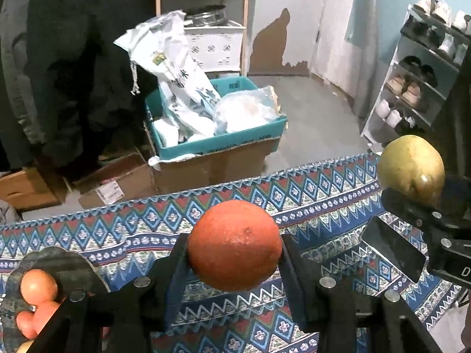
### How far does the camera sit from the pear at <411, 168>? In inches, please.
5 inches

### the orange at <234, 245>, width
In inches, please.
2 inches

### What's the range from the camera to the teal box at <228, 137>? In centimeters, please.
54 centimeters

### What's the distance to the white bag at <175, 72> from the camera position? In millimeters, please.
474 millimeters

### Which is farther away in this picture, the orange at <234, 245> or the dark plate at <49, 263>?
The dark plate

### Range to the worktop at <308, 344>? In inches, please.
9 inches

